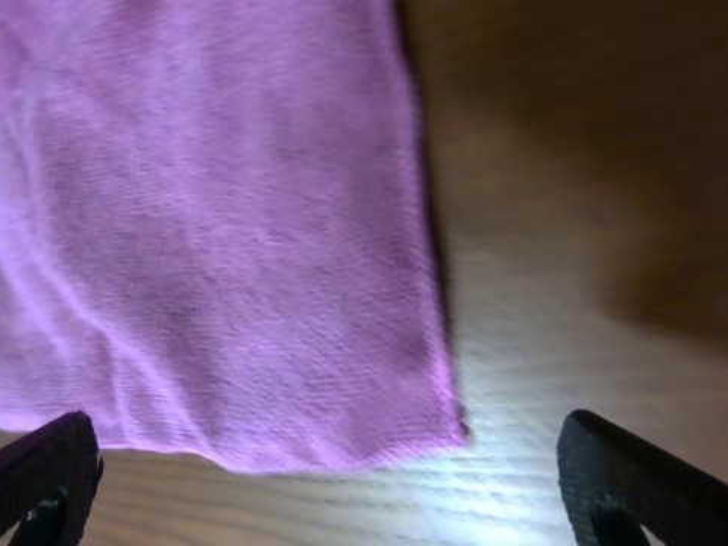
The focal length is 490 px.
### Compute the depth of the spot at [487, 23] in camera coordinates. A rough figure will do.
0.12 meters.

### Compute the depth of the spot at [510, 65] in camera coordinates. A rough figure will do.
0.12 meters.

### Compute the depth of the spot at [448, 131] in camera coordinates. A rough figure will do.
0.12 meters.

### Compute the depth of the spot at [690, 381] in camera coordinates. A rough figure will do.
0.11 meters.

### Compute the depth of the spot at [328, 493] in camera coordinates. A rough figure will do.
0.16 meters.

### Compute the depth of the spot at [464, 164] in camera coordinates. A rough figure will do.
0.12 meters.

